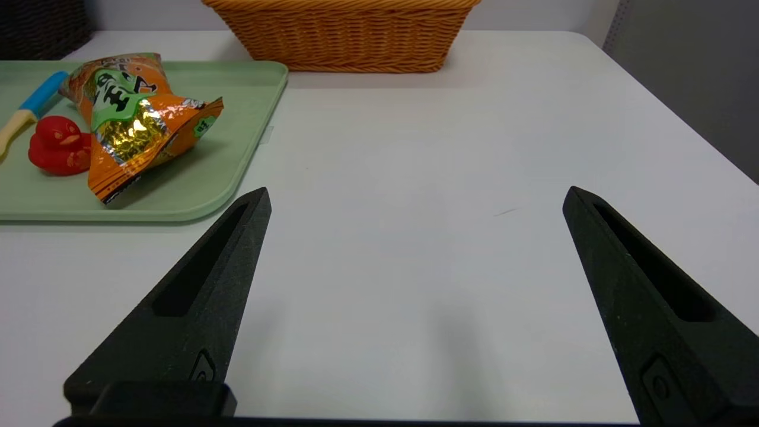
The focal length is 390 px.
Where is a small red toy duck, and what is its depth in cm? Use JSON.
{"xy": [59, 144], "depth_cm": 28.8}
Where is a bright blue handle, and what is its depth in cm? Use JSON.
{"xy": [45, 91], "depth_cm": 38.3}
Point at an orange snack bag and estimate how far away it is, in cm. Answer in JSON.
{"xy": [149, 123], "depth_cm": 27.7}
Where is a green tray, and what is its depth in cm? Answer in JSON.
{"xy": [182, 188], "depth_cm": 29.3}
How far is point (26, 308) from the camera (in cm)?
21.7
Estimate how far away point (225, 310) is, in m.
0.09
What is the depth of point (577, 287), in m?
0.23
